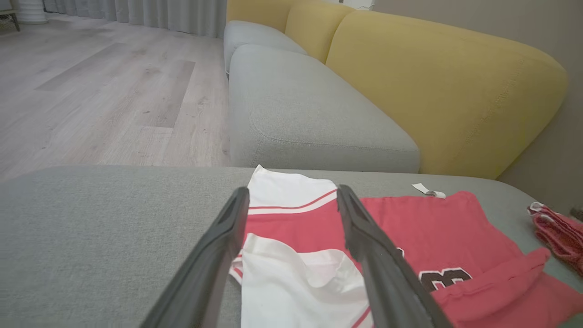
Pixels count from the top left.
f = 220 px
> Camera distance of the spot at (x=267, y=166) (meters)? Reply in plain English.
Measured from the camera, the spot at (x=267, y=166) is 0.552 metres away.
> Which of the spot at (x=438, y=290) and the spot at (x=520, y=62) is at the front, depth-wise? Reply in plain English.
Comparing how far the spot at (x=438, y=290) and the spot at (x=520, y=62) are from the camera, the nearer is the spot at (x=438, y=290).
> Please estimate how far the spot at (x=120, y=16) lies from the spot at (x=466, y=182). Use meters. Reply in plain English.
In the real scene, the spot at (x=120, y=16) and the spot at (x=466, y=182) are separated by 3.871 metres, point to point.
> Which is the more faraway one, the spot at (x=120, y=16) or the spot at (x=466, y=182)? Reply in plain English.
Comparing the spot at (x=466, y=182) and the spot at (x=120, y=16), the more distant object is the spot at (x=120, y=16).
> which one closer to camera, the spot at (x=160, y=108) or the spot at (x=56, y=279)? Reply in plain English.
Of the spot at (x=56, y=279) and the spot at (x=160, y=108), the one nearer the lens is the spot at (x=56, y=279).
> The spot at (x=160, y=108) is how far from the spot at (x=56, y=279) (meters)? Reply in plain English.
The distance separating the spot at (x=56, y=279) and the spot at (x=160, y=108) is roughly 1.230 metres.
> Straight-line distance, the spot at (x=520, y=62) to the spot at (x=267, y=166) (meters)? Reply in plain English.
The distance separating the spot at (x=520, y=62) and the spot at (x=267, y=166) is roughly 0.697 metres.
